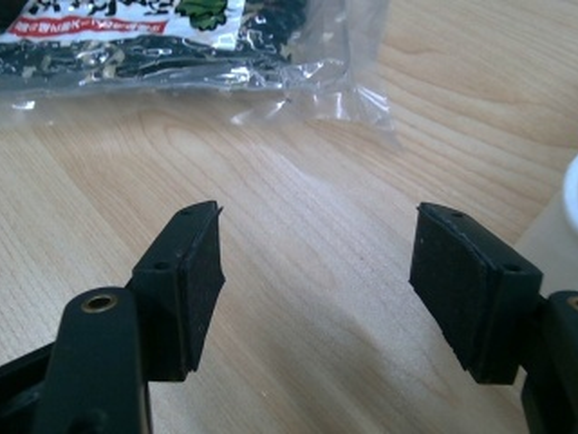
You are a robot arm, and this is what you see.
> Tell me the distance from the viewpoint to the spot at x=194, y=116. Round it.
18cm
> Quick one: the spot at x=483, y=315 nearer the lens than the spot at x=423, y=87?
yes
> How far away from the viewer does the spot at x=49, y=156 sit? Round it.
17cm
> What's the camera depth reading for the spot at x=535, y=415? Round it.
7cm
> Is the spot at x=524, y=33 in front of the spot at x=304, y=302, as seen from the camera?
no
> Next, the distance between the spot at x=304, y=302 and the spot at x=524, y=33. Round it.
19cm
